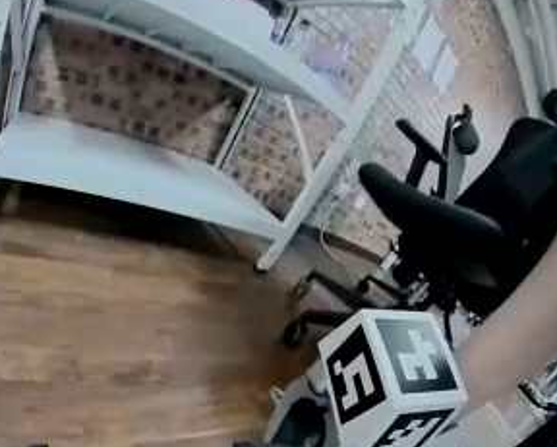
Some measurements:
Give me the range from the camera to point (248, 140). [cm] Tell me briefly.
Point (248, 140) appears at a camera distance of 154.0 centimetres.
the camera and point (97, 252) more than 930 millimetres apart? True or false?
False
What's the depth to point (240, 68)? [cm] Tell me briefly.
The distance between the lens and point (240, 68) is 100.7 centimetres.
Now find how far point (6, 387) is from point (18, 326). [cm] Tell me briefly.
Measured in 3D, the distance from point (18, 326) to point (6, 387) is 12.6 centimetres.
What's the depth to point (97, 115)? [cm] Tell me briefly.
From the lens, point (97, 115) is about 104.5 centimetres away.
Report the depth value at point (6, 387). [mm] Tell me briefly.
The range from the camera to point (6, 387) is 223 millimetres.
